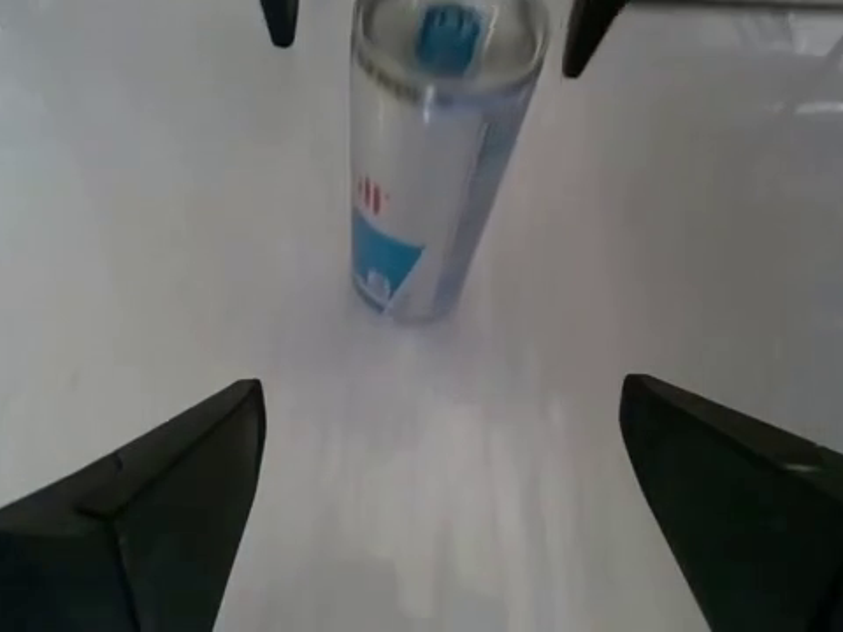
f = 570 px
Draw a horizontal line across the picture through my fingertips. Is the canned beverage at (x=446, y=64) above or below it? above
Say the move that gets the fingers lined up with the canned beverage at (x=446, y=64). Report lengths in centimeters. 0.4 cm to the right, 6.5 cm up
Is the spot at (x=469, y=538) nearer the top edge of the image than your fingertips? no
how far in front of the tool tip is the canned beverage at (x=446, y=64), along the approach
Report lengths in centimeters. 6.4 cm
